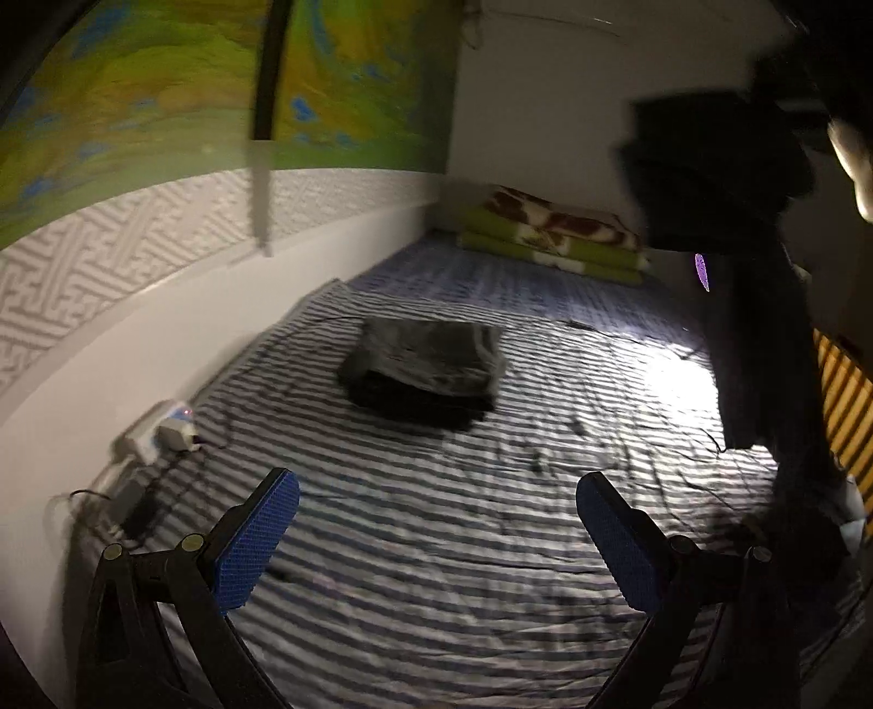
(1) Out of the dark garment at (x=431, y=372) and the striped bedsheet at (x=437, y=567), which one is the farther away?
Solution: the dark garment
(2) Let's figure out how wide the dark garment at (x=431, y=372) is. Answer in inches.
Solution: about 10.0 in
